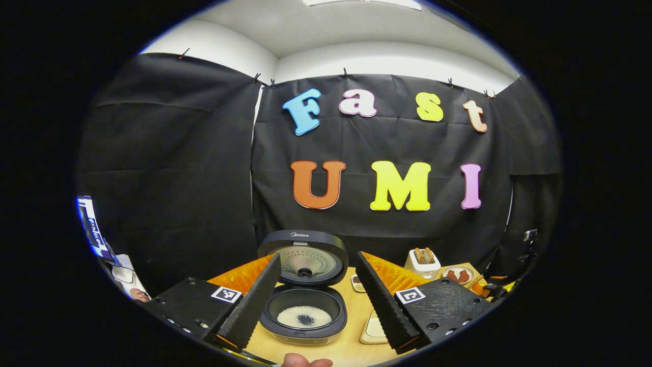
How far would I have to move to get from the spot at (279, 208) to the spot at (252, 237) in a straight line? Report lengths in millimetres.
about 306 mm
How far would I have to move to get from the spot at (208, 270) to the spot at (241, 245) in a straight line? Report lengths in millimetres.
about 299 mm
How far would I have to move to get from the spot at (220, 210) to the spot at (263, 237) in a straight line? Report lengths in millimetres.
about 354 mm
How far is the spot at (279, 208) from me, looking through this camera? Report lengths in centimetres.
about 91.1 cm
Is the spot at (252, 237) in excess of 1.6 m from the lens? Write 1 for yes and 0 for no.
0
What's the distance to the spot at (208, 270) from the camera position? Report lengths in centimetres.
about 61.7 cm
